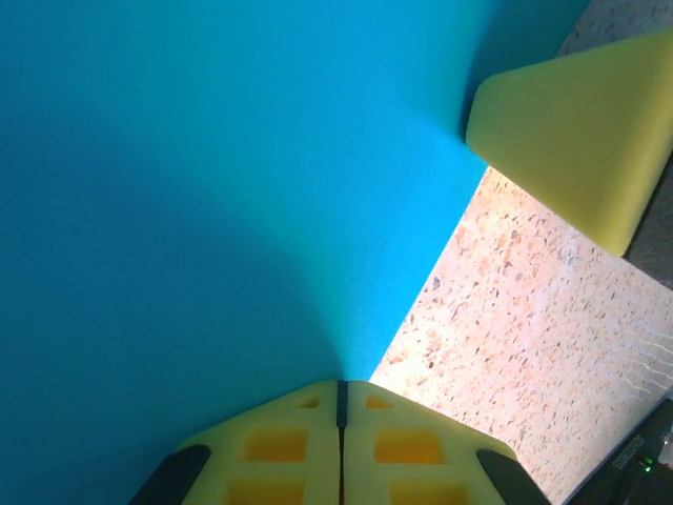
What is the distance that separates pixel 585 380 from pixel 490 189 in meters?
0.15

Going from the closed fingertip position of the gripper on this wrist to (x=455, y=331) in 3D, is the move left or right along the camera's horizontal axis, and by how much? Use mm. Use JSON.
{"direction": "right", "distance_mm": 33}

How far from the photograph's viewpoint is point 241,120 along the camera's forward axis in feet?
0.20

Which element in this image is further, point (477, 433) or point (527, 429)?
point (527, 429)

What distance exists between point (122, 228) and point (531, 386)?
0.535ft

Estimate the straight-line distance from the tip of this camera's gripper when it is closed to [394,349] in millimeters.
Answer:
19

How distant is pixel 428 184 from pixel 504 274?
1.96 inches

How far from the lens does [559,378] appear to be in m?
0.18

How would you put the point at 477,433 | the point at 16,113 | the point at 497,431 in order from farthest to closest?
the point at 497,431
the point at 477,433
the point at 16,113

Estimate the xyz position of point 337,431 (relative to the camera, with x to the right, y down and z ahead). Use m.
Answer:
(0.000, 0.030, 0.067)

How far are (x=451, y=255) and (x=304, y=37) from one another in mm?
63

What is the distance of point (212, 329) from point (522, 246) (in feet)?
0.31

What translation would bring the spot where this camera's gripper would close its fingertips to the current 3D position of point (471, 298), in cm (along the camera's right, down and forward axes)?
(3.7, -2.1, 2.3)

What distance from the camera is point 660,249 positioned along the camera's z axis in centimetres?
6.3

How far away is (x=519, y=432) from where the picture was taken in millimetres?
173

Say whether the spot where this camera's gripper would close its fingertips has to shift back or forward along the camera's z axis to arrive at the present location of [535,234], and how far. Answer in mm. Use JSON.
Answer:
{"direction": "forward", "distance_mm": 33}

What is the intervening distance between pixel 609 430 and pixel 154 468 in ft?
1.00

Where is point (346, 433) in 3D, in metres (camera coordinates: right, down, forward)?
(0.002, 0.030, 0.066)

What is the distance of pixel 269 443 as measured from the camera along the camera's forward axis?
70 millimetres

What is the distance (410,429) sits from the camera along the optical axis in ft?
0.23

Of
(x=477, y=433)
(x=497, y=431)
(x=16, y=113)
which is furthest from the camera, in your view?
(x=497, y=431)

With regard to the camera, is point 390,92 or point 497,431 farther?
point 497,431

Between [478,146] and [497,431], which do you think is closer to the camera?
[478,146]

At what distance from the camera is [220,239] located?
6.5 cm

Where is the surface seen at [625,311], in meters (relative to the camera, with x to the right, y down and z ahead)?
(0.149, 0.031, 0.208)

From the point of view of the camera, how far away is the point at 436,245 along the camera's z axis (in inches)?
3.86

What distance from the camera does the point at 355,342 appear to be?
0.09 meters
